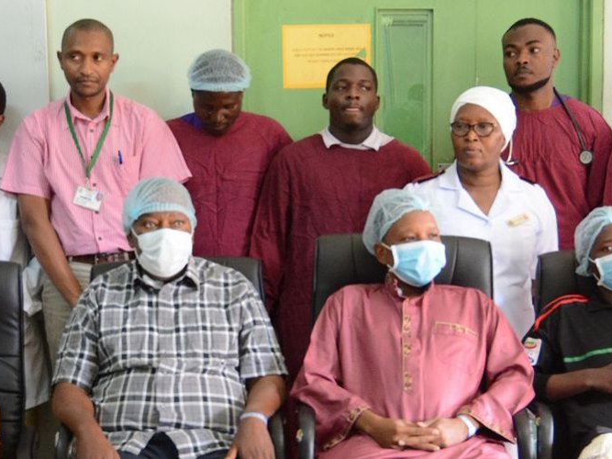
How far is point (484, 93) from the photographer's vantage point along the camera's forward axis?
3.39 m

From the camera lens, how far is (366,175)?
12.2ft

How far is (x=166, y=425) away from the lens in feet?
9.08

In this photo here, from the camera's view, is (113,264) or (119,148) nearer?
(113,264)

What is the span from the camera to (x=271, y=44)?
4.40 metres

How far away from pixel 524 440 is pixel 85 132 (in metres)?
1.88

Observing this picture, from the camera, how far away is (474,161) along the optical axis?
10.9ft

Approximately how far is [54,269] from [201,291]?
2.81 ft

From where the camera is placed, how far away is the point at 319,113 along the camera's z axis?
14.6ft

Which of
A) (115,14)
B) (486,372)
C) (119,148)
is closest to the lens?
(486,372)

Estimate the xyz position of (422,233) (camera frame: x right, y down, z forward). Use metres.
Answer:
(0.32, 0.01, 2.90)

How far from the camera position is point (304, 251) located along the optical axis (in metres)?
3.70

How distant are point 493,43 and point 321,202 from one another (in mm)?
1245

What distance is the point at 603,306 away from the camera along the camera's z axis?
9.95 feet

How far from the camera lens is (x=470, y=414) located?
2723mm

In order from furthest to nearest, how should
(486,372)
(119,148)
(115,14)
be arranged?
1. (115,14)
2. (119,148)
3. (486,372)

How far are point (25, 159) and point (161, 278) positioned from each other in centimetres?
101

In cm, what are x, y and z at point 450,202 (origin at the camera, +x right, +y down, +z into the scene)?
(46, -9, 338)

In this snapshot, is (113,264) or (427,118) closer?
(113,264)

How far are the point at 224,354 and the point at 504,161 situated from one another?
1.43 meters

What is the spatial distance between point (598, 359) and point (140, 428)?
127cm

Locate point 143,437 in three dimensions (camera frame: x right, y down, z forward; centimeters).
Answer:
(-43, 54, 274)

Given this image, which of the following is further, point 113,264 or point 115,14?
point 115,14
